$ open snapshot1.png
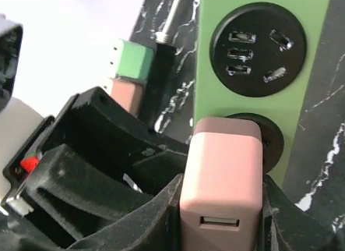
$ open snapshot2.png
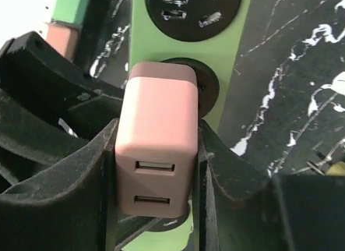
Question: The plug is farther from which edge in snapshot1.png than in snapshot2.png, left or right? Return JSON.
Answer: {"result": "left"}

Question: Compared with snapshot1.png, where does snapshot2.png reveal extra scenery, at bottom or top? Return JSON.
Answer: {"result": "bottom"}

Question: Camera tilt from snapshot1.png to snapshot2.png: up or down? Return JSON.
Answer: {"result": "down"}

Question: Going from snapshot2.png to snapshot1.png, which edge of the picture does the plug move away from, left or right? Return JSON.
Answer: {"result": "left"}

